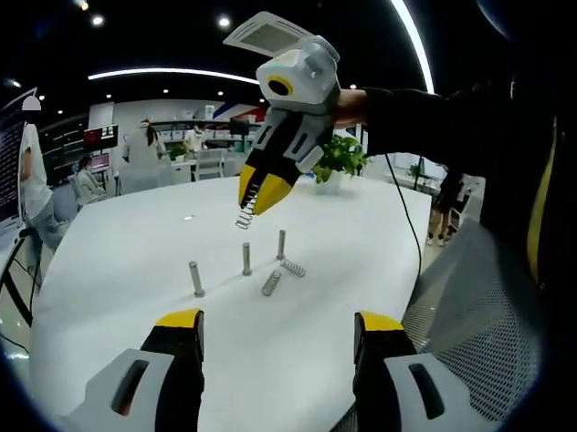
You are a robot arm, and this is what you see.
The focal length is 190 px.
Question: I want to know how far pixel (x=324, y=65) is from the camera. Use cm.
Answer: Around 14.0 centimetres.

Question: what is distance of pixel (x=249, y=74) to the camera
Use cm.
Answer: Around 349.3 centimetres.

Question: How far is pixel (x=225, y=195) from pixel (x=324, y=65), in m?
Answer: Around 0.742 metres.

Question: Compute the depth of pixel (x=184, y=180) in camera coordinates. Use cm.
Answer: Around 262.1 centimetres.

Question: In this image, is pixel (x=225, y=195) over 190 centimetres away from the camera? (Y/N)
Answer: N.

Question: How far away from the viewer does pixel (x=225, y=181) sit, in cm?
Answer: Around 113.1 centimetres.

